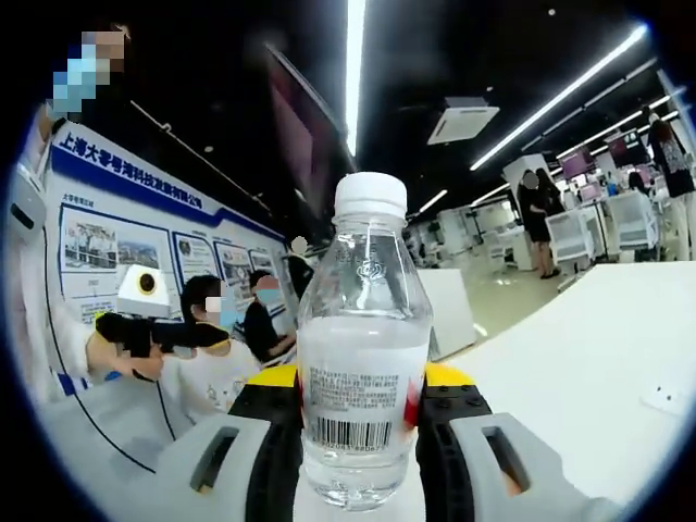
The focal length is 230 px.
Question: Say whether the point at <425, 199> sits closer to the lens than the point at <237, 227> does. Write 1 for yes and 0 for no.
Answer: 0

Question: distance from the point at <199, 268> to the point at <489, 110>? Measure in metres. Round it.
Answer: ~4.0 meters

Question: Is the point at <411, 383> nearer the camera than the point at <525, 215>, or is it the reverse?
Answer: Going with the point at <411, 383>.

Question: What's farther from the viewpoint: the point at <489, 110> or the point at <365, 349>?
Answer: Farther: the point at <489, 110>

Question: Where along the depth axis is the point at <199, 268>, counting from the camera? Measure in metres. Round it.
Answer: Its depth is about 1.9 meters.

Question: Any idea how far the point at <365, 349> is from the point at <237, 227>? Measure in metres. Round it.
Answer: I'd say 3.6 meters.

